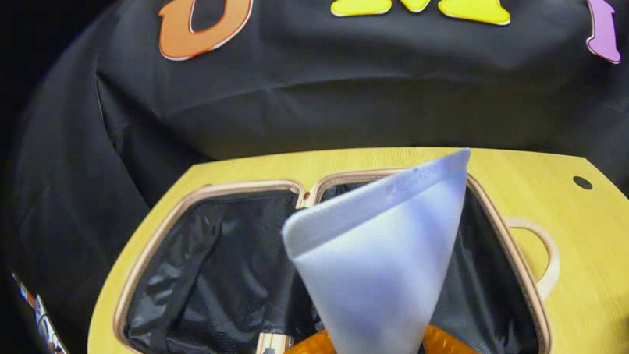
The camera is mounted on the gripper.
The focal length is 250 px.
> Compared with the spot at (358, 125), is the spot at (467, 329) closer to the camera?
yes
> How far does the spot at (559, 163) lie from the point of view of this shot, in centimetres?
Its depth is about 38.0 centimetres.
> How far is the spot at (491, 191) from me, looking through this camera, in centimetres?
It's 34.8 centimetres away.
